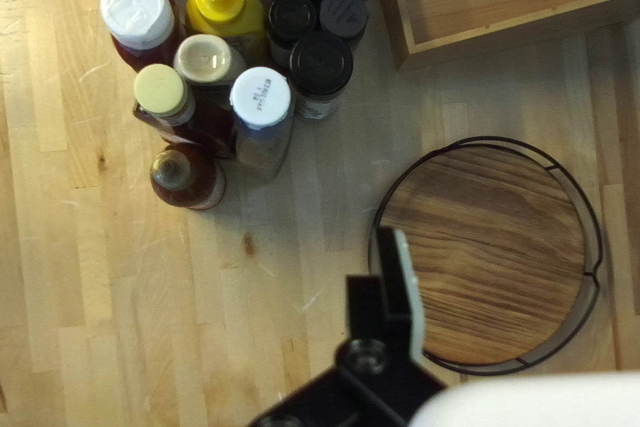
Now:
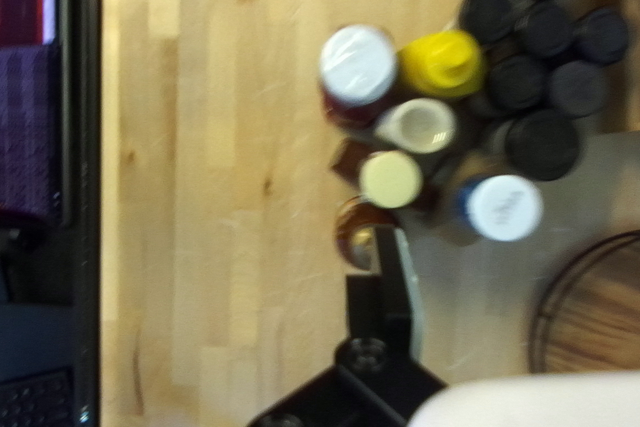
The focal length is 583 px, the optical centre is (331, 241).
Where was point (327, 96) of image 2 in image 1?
[120, 47]
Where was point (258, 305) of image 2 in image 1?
[109, 278]
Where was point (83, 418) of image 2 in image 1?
out of view
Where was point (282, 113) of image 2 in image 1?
[106, 93]
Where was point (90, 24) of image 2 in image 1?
out of view
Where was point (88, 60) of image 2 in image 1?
out of view
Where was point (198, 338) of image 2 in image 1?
[53, 321]
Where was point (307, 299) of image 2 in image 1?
[157, 264]
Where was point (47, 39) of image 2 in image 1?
out of view
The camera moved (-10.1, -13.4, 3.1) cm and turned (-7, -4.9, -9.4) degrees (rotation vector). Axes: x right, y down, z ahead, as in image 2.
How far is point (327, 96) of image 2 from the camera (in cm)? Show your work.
Same point in image 1: (120, 47)
Lens distortion: small
Without the rotation = (120, 47) rotated by (7, 4.9, 9.4) degrees = (206, -59)
Shift in y = -59 - 96 = -155 px
Pixels from centre = -59 - 241 = -300 px
Depth = (focal length · move down - pixels from centre · move ahead) / shift = (583 · (-13.4) - (-300) · 3.1) / (-155) = (-7812.2 - (-930)) / (-155) = -6882.2 / (-155) = 44.4 cm
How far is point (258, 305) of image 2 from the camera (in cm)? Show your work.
Same point in image 1: (109, 278)
Lens distortion: small
Without the rotation = (109, 278) rotated by (7, 4.9, 9.4) degrees = (166, 175)
Shift in y = 175 - 305 = -130 px
Pixels from centre = 175 - 241 = -66 px
Depth = (focal length · move down - pixels from centre · move ahead) / shift = (583 · (-13.4) - (-66) · 3.1) / (-130) = (-7812.2 - (-204.6)) / (-130) = -7607.6 / (-130) = 58.5 cm
